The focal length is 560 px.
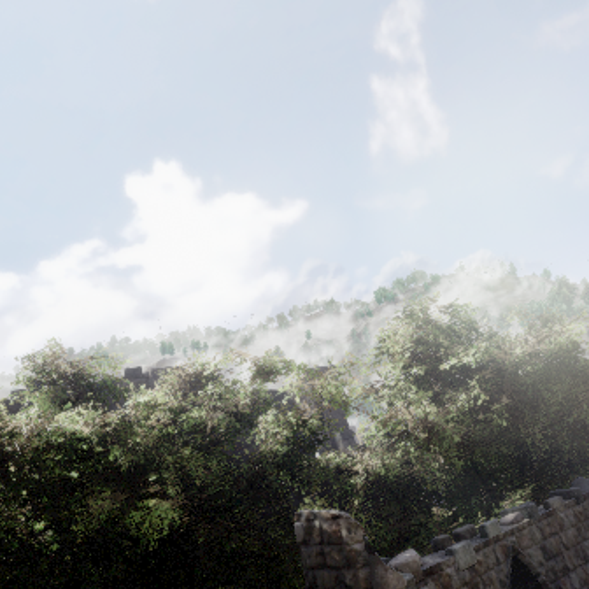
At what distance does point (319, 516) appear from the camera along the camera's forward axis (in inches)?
391

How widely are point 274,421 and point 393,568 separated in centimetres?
480

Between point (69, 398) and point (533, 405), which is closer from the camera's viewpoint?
point (69, 398)

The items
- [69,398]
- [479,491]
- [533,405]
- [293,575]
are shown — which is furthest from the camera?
[479,491]

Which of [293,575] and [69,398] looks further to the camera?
[293,575]

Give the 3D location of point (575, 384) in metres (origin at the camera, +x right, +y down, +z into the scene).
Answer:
(8.50, 2.68, 16.34)

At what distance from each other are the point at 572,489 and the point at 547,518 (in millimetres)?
1797

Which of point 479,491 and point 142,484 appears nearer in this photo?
point 142,484

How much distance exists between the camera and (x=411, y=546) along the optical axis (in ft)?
51.0

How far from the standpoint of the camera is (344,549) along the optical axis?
9.48m

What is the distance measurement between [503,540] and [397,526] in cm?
441

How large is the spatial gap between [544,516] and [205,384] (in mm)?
10252

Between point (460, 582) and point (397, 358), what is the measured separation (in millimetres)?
8106

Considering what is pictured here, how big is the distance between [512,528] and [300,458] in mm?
5225

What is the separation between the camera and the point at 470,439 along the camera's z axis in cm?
1727

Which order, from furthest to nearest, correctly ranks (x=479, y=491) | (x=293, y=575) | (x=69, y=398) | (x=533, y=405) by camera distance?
1. (x=479, y=491)
2. (x=533, y=405)
3. (x=293, y=575)
4. (x=69, y=398)

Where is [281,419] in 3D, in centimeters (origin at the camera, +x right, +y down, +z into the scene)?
(-18, 284, 1358)

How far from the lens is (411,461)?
745 inches

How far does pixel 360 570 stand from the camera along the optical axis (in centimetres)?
933

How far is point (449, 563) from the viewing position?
11152mm

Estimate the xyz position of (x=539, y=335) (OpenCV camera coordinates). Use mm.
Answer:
(6985, 1147, 15384)

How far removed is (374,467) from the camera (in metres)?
18.2

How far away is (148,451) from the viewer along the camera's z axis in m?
12.0
